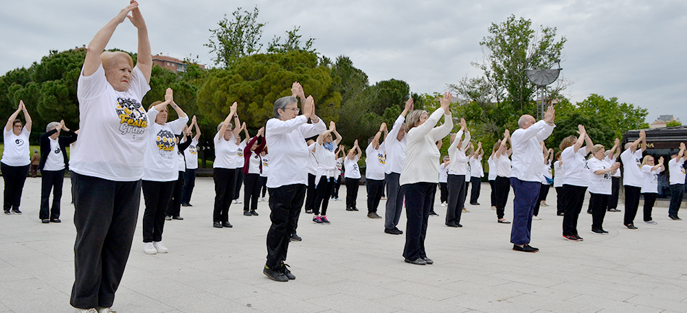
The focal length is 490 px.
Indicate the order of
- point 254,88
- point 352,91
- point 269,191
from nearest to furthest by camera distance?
1. point 269,191
2. point 254,88
3. point 352,91

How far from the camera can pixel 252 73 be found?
99.3ft

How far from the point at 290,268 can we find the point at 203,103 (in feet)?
90.1

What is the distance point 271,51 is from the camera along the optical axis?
140 ft

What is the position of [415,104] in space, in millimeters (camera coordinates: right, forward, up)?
(6492, 43781, 4646)

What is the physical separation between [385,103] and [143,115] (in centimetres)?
4122

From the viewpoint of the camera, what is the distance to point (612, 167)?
9539mm

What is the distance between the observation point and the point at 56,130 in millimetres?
9391

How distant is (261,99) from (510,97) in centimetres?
2282

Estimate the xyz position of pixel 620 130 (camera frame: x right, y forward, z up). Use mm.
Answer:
(28994, 51250, 2701)

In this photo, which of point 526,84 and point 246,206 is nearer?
point 246,206

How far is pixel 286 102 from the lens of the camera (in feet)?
17.3

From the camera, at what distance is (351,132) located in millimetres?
34156

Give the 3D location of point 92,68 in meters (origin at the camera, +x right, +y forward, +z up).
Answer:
(-1.64, 3.20, 0.57)

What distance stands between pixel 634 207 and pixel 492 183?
5.91m

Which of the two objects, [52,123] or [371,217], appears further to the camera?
[371,217]

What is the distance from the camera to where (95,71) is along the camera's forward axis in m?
3.22

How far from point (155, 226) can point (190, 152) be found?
7158 mm

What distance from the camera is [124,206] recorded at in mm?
3488

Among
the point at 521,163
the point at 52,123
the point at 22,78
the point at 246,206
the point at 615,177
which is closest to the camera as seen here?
the point at 521,163

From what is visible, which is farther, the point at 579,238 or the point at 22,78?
the point at 22,78

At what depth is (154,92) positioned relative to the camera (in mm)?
33281

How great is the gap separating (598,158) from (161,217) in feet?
27.8
